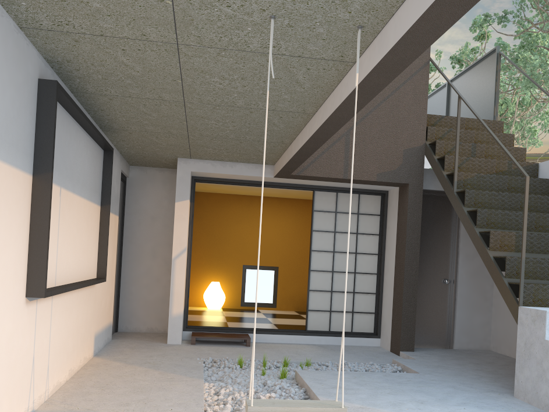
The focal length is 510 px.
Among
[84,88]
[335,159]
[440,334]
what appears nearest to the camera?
[84,88]

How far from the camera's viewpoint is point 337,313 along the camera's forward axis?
6.66 m

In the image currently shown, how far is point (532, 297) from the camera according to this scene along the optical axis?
4.13 metres

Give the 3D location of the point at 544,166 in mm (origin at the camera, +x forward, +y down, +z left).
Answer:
(5786, -433, -2980)

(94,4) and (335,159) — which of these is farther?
(335,159)

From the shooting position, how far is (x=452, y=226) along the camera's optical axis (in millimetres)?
6610

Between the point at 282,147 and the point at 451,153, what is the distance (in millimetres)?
2086

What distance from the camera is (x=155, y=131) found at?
4.85 m

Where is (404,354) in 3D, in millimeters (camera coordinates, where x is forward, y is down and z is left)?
(5784, 1697, -1498)

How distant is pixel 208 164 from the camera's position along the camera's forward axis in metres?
6.14

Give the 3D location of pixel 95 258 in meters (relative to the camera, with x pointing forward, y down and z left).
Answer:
(4.75, 0.49, 1.67)

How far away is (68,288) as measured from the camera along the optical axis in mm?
3488

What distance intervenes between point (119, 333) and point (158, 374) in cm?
229

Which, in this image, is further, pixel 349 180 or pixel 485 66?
pixel 485 66

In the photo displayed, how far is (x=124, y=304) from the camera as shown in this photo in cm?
663

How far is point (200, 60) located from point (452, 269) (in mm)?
4684

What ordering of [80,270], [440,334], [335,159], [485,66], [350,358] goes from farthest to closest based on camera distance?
[485,66] → [440,334] → [335,159] → [350,358] → [80,270]

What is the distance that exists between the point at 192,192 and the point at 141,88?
9.48ft

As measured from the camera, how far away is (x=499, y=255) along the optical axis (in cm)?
463

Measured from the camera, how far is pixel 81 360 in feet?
14.5

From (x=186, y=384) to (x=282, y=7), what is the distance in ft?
9.65

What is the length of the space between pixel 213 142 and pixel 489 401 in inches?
133

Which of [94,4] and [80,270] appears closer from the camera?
[94,4]
